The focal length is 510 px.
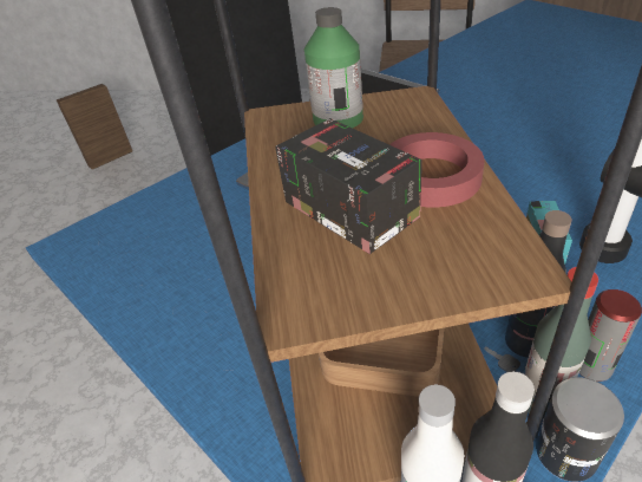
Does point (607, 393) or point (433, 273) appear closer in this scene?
point (433, 273)

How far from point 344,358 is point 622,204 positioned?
19.35 inches

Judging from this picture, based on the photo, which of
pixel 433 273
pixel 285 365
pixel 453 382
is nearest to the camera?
pixel 433 273

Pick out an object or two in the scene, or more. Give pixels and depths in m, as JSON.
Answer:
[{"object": "box", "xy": [351, 183], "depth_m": 0.440}, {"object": "bottle", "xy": [334, 71], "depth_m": 0.599}, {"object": "can", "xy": [578, 428], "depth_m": 0.501}]

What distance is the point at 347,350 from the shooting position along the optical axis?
0.72 metres

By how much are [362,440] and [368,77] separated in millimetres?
749

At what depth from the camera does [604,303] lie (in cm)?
58.8

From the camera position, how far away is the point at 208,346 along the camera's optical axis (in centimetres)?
78.2

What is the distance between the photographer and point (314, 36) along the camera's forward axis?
0.60 meters

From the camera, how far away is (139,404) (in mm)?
1628

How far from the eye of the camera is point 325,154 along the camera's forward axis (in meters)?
0.48

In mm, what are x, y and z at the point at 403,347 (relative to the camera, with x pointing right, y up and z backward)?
(117, -153, -716)

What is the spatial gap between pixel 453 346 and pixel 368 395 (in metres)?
0.14

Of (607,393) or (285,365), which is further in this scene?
(285,365)

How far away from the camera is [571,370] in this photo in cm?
55.5

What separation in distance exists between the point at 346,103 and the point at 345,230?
8.50 inches

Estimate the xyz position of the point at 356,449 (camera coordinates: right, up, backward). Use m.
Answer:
(0.044, -0.254, -0.616)

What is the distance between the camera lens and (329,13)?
0.58 m
